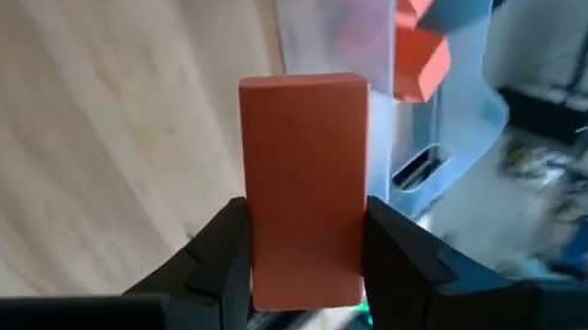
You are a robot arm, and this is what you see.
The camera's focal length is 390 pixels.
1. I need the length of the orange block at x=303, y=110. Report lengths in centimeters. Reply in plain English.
At its longest, the orange block at x=303, y=110 measures roughly 5.7 centimeters.
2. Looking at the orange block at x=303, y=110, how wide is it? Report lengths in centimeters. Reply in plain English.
A grasp on the orange block at x=303, y=110 requires a jaw opening of about 2.7 centimeters.
